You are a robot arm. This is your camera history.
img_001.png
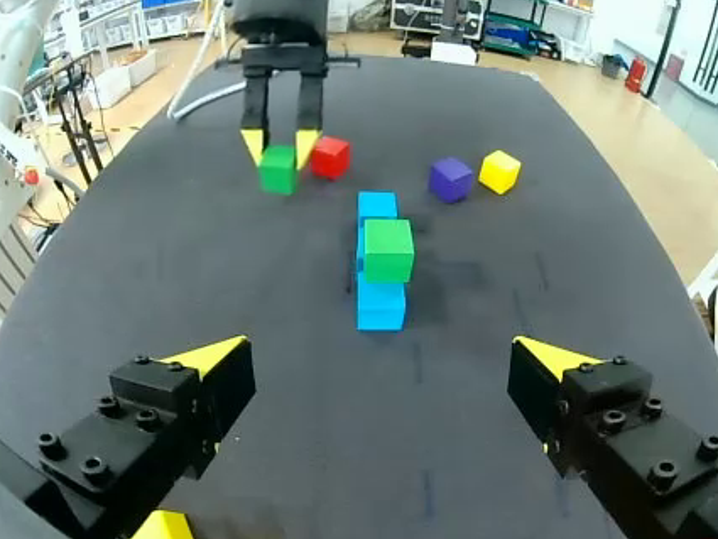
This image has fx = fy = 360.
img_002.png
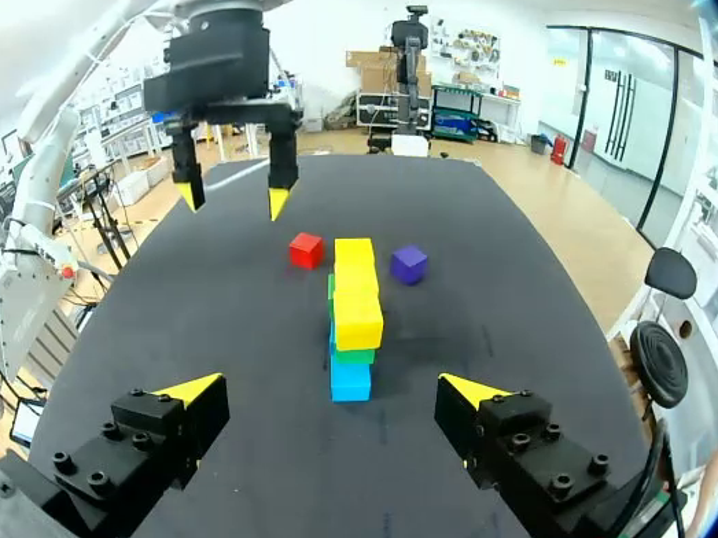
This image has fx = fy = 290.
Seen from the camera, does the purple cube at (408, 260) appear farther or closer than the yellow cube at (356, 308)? Farther.
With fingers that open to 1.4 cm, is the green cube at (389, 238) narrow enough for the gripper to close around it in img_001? No.
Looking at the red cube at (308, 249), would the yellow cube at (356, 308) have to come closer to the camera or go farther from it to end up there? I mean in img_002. Farther.
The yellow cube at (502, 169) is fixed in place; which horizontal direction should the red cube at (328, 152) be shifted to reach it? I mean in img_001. Right.
